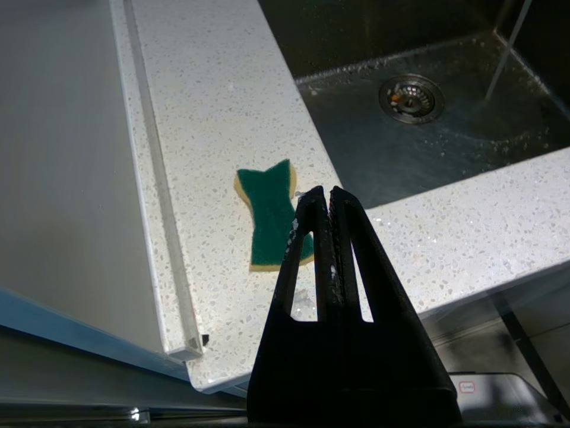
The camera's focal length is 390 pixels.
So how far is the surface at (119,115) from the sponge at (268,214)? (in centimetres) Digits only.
17.6

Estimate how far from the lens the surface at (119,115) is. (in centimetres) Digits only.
37.2

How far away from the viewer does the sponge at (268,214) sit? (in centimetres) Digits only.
33.4

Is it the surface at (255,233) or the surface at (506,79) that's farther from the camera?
surface at (506,79)

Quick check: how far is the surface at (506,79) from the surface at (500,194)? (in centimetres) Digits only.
49.2

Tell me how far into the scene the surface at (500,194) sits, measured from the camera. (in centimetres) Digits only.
34.4

